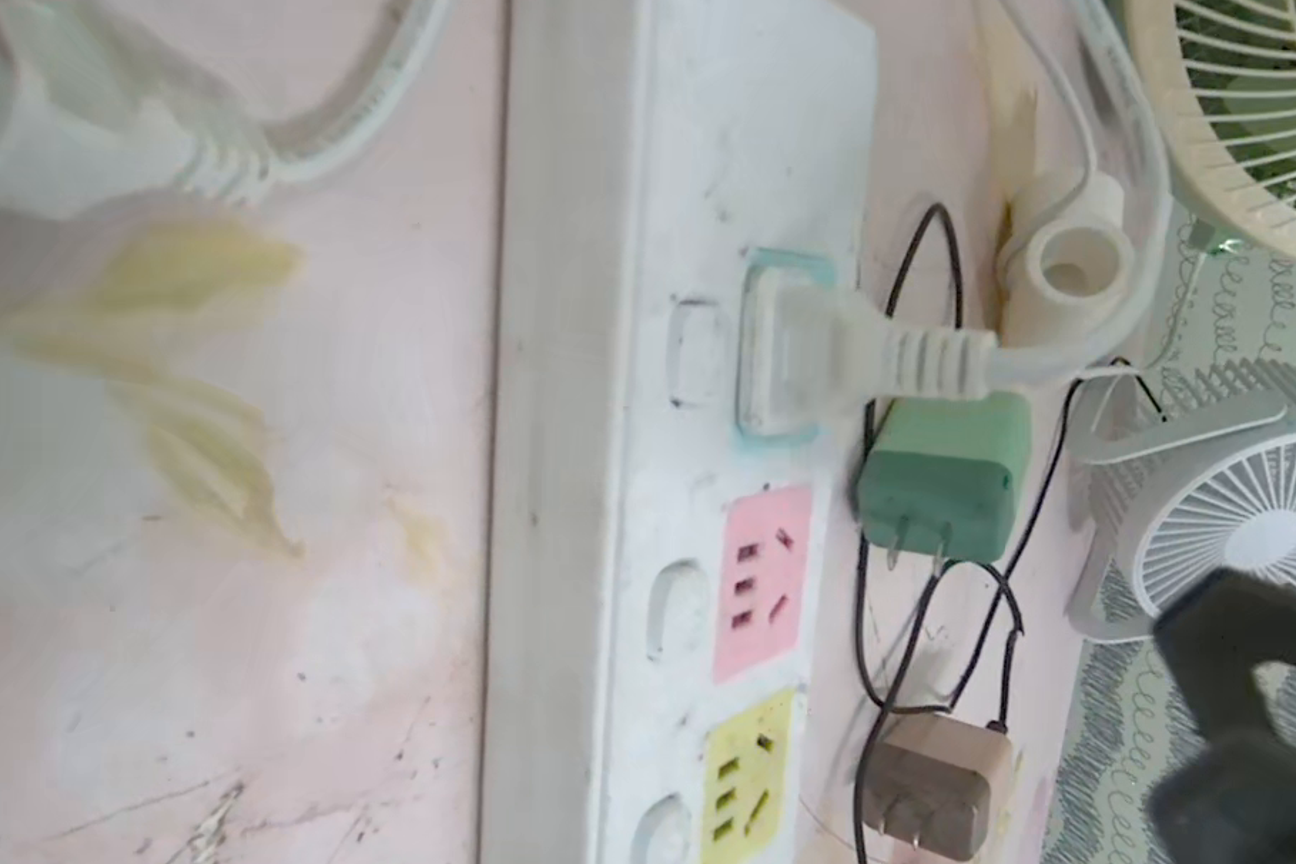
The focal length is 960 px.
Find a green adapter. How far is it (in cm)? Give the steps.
Pixel: (951, 456)
Endpoints: (869, 457), (1022, 483)
Apparent span = √((1022 - 869)² + (483 - 457)²) = 155 px
Physical span ≈ 4.2 cm
Depth = focal length × physical span / apparent span = 960 × 4.2 / 155 = 26.0 cm
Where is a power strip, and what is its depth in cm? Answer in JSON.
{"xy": [695, 81], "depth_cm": 15.1}
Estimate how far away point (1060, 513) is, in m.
0.477
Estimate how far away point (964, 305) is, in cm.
31.2
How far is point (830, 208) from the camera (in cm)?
18.9
